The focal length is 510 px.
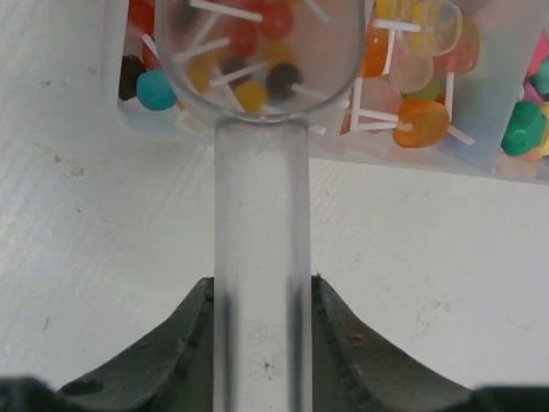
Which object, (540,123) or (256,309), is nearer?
(256,309)

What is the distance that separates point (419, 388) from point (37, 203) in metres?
0.168

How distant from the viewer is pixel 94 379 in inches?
2.98

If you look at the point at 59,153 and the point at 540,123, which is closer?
the point at 59,153

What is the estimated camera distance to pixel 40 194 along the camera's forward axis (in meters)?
0.193

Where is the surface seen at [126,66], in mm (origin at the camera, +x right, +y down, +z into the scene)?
(-50, -47, 173)

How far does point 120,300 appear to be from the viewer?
220mm

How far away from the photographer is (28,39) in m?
0.174

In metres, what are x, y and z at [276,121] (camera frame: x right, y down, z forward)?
(0.000, -0.024, 0.145)

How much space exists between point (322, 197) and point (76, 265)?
0.367 feet

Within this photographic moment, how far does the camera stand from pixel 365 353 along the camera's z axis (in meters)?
0.088

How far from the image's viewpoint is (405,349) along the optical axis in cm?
29.8

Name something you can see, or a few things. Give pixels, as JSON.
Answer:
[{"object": "clear plastic scoop", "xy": [262, 211]}]

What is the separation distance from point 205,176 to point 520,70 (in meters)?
0.128

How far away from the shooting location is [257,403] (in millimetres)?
119

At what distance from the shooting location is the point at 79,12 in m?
0.177

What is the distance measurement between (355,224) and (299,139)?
114 millimetres

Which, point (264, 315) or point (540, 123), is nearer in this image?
point (264, 315)
